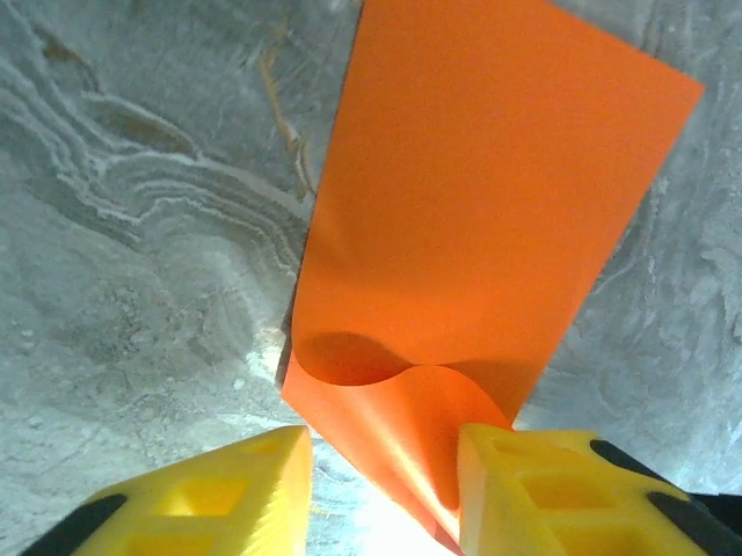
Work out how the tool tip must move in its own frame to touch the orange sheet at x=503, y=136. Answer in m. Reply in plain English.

0.028 meters to the right, 0.056 meters up and 0.041 meters forward.

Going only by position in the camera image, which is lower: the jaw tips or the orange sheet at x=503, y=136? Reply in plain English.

The jaw tips are lower in the camera image.

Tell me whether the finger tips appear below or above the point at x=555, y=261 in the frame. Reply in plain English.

The finger tips appear below the point at x=555, y=261 in the frame.

